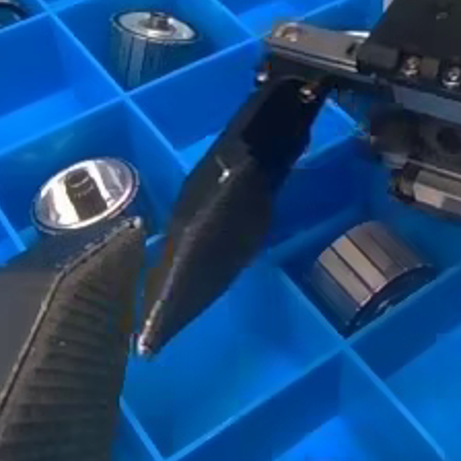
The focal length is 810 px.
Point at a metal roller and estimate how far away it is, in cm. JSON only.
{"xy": [367, 270], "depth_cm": 22.2}
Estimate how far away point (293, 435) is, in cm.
20.9
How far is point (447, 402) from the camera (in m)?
0.219
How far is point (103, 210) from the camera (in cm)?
24.3
